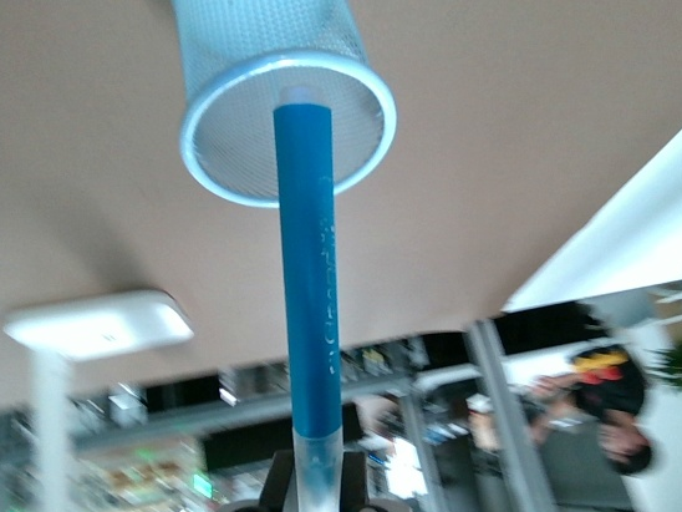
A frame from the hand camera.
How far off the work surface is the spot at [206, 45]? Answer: around 7.4 cm
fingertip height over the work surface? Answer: around 22.5 cm
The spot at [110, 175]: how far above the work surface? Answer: around 0.0 cm
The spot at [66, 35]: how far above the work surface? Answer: around 0.0 cm
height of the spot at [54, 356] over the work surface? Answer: around 3.4 cm
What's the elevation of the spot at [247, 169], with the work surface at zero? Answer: around 8.5 cm
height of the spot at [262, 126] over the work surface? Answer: around 7.2 cm
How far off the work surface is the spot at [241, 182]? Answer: around 9.1 cm
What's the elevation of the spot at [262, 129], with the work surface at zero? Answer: around 7.2 cm
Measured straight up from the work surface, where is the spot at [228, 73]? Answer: around 9.5 cm
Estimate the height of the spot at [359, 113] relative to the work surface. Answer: around 8.2 cm
